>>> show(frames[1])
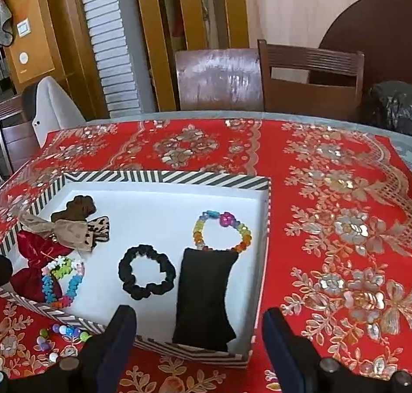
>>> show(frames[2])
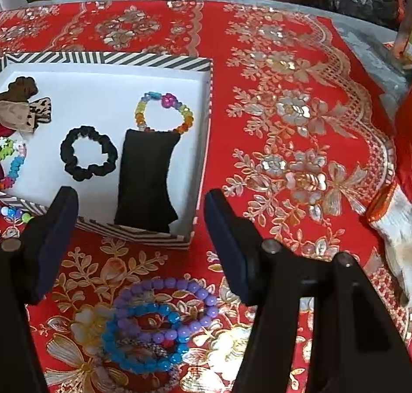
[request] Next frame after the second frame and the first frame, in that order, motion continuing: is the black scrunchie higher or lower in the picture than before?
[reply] lower
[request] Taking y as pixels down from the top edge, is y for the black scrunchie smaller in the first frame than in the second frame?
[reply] no
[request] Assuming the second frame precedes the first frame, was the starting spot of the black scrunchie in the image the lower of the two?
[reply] no
